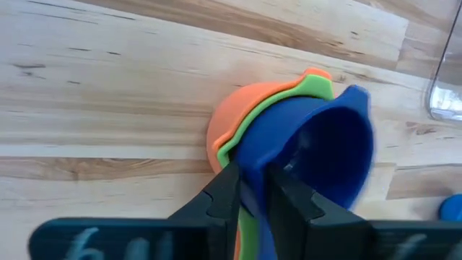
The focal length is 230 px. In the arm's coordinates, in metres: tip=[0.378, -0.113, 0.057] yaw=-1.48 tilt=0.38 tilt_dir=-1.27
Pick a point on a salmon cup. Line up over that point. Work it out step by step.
Salmon cup: at (223, 119)
Where the gripper would land: (254, 172)
Error right in the image ≈ 0.000 m
Error up in the image ≈ 0.016 m
Image right, in the arm's axes = (cos(yaw), sin(yaw)) = (cos(-1.48), sin(-1.48)) = (0.091, -0.996)
Image up, in the arm's axes = (-sin(yaw), cos(yaw)) = (0.996, 0.091)
Move = error right × image right + error up × image up = 0.000 × (0.091, -0.996) + 0.016 × (0.996, 0.091) = (0.016, 0.001) m
Goal = tip + move = (0.378, -0.113) + (0.016, 0.001) = (0.394, -0.112) m
Distance to move = √(0.016² + 0.001²) = 0.016 m
Lined up to begin with (within 0.02 m)? 0.016 < 0.02, so yes
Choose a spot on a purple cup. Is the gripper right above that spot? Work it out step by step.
Purple cup: at (317, 156)
Where the gripper would land: (254, 172)
Error right in the image ≈ 0.062 m
Error up in the image ≈ -0.012 m (measured in the arm's xy plane; from this camera angle, the point appears above the landing spot)
Image right, in the arm's axes = (cos(yaw), sin(yaw)) = (cos(-1.48), sin(-1.48)) = (0.091, -0.996)
Image up, in the arm's axes = (-sin(yaw), cos(yaw)) = (0.996, 0.091)
Move = error right × image right + error up × image up = 0.062 × (0.091, -0.996) + (-0.012) × (0.996, 0.091) = (-0.006, -0.063) m
Goal = tip + move = (0.378, -0.113) + (-0.006, -0.063) = (0.372, -0.176) m
Distance to move = √((-0.006)² + (-0.063)²) = 0.063 m
Lined up (within 0.02 m)? 0.063 ≥ 0.02, so no
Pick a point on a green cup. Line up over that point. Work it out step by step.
Green cup: at (307, 91)
Where the gripper would land: (254, 172)
Error right in the image ≈ 0.035 m
Error up in the image ≈ 0.035 m
Image right, in the arm's axes = (cos(yaw), sin(yaw)) = (cos(-1.48), sin(-1.48)) = (0.091, -0.996)
Image up, in the arm's axes = (-sin(yaw), cos(yaw)) = (0.996, 0.091)
Move = error right × image right + error up × image up = 0.035 × (0.091, -0.996) + 0.035 × (0.996, 0.091) = (0.038, -0.032) m
Goal = tip + move = (0.378, -0.113) + (0.038, -0.032) = (0.416, -0.145) m
Distance to move = √(0.038² + (-0.032)²) = 0.050 m
Lined up to begin with (within 0.02 m)? 0.050 ≥ 0.02, so no
